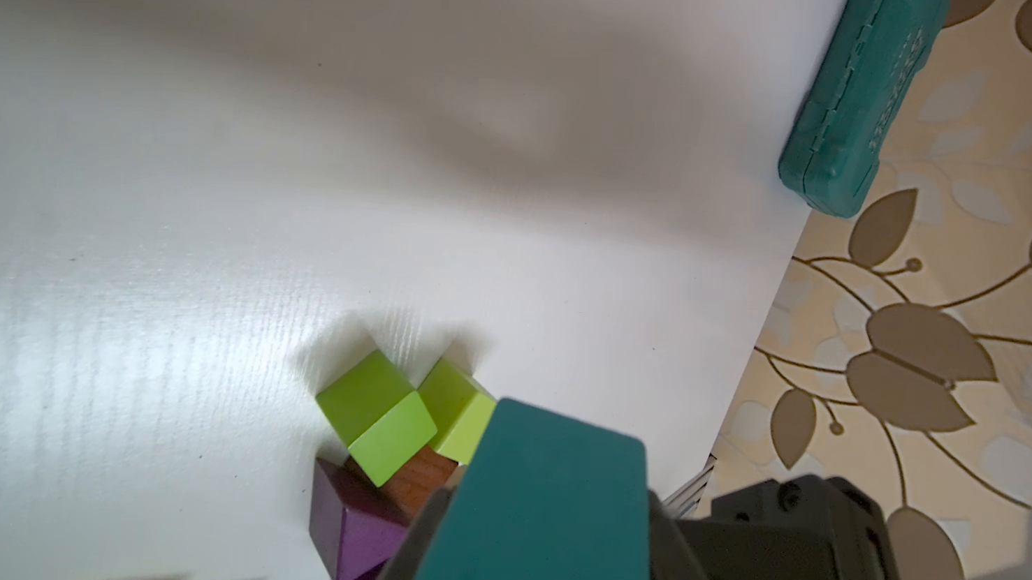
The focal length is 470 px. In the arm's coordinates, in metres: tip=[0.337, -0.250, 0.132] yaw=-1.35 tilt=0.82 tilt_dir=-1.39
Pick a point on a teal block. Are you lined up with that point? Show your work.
Teal block: at (492, 565)
Where the gripper would land, going straight down: (305, 288)
Offset right in the image ≈ -0.021 m (measured in the arm's xy plane; from this camera angle, the point appears right of the landing spot)
Offset up in the image ≈ 0.021 m (measured in the arm's xy plane; from this camera angle, the point appears below the landing spot)
Image right, in the arm's axes = (cos(yaw), sin(yaw)) = (cos(-1.35), sin(-1.35)) = (0.219, -0.976)
Image up, in the arm's axes = (-sin(yaw), cos(yaw)) = (0.976, 0.219)
Move = offset right × image right + offset up × image up = -0.021 × (0.219, -0.976) + 0.021 × (0.976, 0.219) = (0.016, 0.025) m
Goal = tip + move = (0.337, -0.250) + (0.016, 0.025) = (0.353, -0.225) m
Length of the move = √(0.016² + 0.025²) = 0.030 m
Lined up (within 0.02 m)? 0.030 ≥ 0.02, so no
